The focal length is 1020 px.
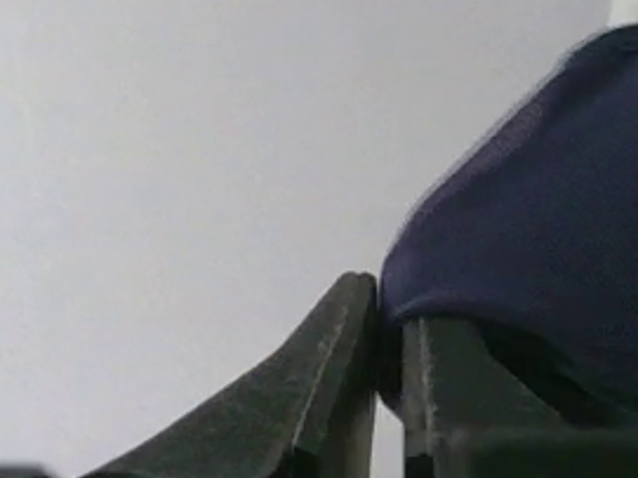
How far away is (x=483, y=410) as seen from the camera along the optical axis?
91mm

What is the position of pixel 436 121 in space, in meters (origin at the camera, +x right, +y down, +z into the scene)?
(0.048, -0.048, 0.410)

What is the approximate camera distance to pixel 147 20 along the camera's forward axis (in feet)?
1.148

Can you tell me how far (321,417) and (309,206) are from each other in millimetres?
374

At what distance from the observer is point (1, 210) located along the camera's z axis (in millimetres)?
456

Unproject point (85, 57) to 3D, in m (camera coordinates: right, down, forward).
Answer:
(-0.081, -0.064, 0.366)

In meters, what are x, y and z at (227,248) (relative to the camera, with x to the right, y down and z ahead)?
(-0.042, 0.004, 0.497)

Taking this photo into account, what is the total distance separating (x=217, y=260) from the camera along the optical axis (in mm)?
507

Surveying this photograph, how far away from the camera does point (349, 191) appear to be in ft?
1.502

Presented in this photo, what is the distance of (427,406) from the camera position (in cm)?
9.3

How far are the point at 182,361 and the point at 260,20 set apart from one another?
309 millimetres

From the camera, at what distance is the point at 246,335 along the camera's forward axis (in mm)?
590

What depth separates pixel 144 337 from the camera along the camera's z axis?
582mm

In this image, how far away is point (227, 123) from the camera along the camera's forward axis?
406 mm

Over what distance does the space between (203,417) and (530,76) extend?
0.317m
